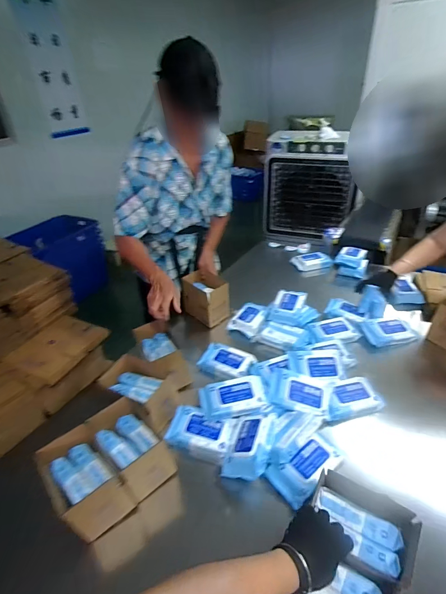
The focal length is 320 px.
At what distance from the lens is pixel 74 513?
62.7 centimetres

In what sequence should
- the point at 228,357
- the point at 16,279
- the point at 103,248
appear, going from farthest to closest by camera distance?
the point at 103,248
the point at 16,279
the point at 228,357

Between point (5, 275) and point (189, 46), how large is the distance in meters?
0.955

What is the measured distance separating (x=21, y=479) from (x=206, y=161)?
1.182 m

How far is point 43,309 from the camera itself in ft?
3.648

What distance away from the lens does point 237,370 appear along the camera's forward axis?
1005 mm

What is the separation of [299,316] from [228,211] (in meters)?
0.546

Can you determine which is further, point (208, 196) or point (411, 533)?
point (208, 196)

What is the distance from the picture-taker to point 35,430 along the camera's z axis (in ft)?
3.133

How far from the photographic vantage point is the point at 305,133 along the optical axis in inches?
95.32

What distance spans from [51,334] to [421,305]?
1.397 m

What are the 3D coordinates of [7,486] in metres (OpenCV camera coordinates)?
(-0.632, 0.555, 0.937)

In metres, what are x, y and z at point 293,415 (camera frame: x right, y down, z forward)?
(0.186, 0.312, 0.846)

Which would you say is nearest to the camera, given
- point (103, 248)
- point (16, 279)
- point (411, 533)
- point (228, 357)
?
point (411, 533)

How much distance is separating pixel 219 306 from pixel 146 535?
721 mm

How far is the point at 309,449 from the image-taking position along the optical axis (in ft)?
2.567

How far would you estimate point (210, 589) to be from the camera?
35.2 cm

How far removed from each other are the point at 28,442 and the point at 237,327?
0.746m

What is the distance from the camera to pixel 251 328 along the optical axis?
1179 millimetres

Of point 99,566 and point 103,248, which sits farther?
point 103,248

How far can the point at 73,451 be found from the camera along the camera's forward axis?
2.411 ft

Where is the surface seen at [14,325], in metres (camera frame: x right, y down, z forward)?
(-0.683, 0.095, 1.048)

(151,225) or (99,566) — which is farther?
(151,225)
